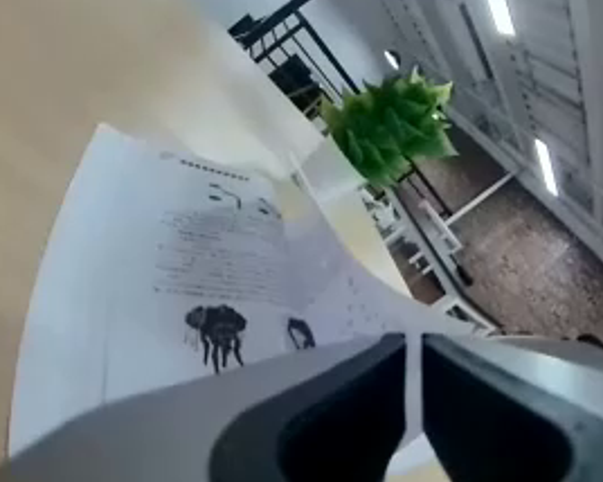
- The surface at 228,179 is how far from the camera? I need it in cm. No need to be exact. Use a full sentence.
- The z-distance from the camera to the surface at 228,179 is 31 cm.
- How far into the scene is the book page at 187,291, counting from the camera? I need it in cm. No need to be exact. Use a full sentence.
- From the lens, the book page at 187,291 is about 22 cm away.
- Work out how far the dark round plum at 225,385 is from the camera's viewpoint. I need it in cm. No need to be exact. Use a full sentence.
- I can't see the dark round plum here.
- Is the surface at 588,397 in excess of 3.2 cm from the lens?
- yes
